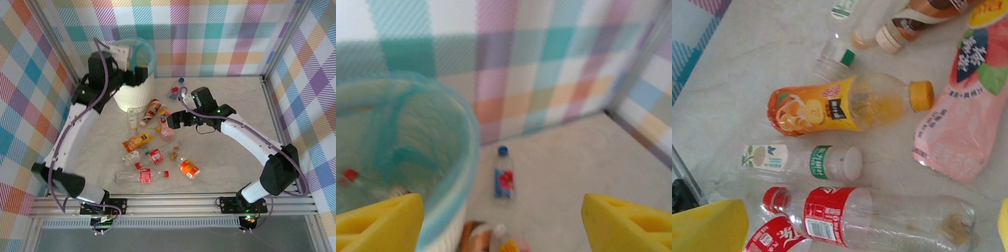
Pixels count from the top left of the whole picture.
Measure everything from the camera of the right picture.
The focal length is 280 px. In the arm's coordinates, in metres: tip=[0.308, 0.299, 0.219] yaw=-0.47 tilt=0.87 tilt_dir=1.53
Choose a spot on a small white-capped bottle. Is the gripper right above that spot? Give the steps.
Small white-capped bottle: at (802, 161)
Spot straight below the gripper: (960, 202)
Gap right in the image ≈ -0.165 m
Gap up in the image ≈ 0.044 m
Image right, in the arm's axes = (cos(yaw), sin(yaw)) = (cos(-0.47), sin(-0.47)) = (0.892, -0.453)
Image up, in the arm's axes = (-sin(yaw), cos(yaw)) = (0.453, 0.892)
Move = gap right · image right + gap up · image up = -0.165 · (0.892, -0.453) + 0.044 · (0.453, 0.892) = (-0.127, 0.114) m
Target = tip + move = (0.308, 0.299) + (-0.127, 0.114) = (0.181, 0.413) m
Length of the move = √((-0.127)² + 0.114²) = 0.171 m
Lined up (within 0.02 m)? 0.171 ≥ 0.02, so no
